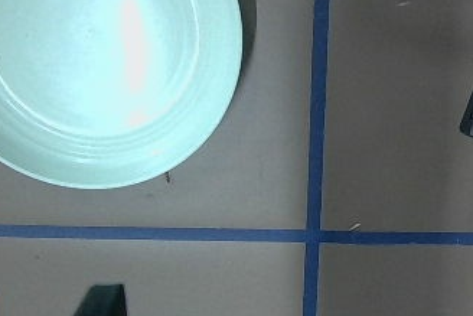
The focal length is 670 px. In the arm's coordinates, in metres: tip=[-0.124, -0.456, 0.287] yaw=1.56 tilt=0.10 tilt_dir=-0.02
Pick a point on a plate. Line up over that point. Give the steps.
Plate: at (81, 29)
Spot straight below the gripper: (307, 58)
Gap right in the image: about -0.141 m
Gap up in the image: about 0.021 m
Image right, in the arm's axes = (cos(yaw), sin(yaw)) = (cos(1.56), sin(1.56)) = (0.011, 1.000)
Image up, in the arm's axes = (-sin(yaw), cos(yaw)) = (-1.000, 0.011)
Move = gap right * image right + gap up * image up = -0.141 * (0.011, 1.000) + 0.021 * (-1.000, 0.011) = (-0.023, -0.141) m
Target = tip + move = (-0.124, -0.456) + (-0.023, -0.141) = (-0.147, -0.597) m
Distance to move = sqrt((-0.023)^2 + (-0.141)^2) = 0.143 m
Lined up before moving (within 0.02 m)? 0.143 >= 0.02, so no
